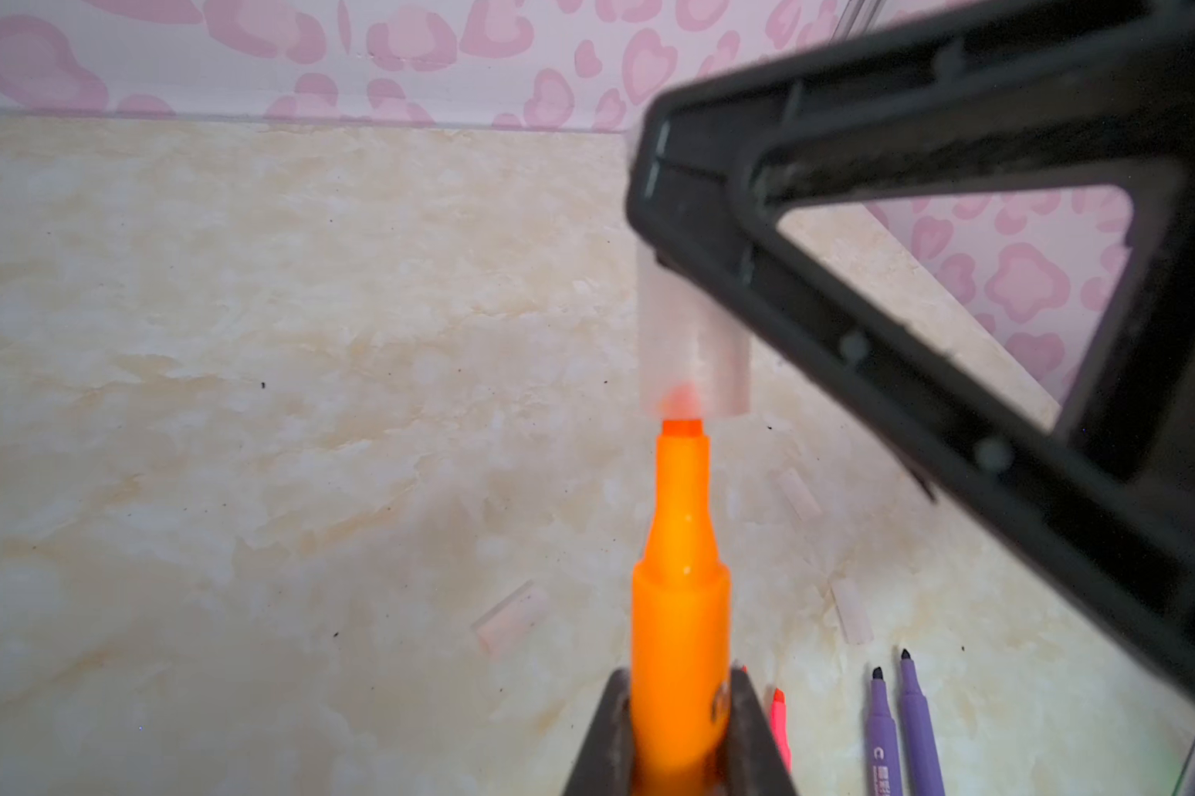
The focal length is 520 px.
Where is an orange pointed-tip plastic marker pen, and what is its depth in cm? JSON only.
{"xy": [676, 723], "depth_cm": 7.1}
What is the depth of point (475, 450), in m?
0.312
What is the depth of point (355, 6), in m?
0.426
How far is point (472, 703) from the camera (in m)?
0.240
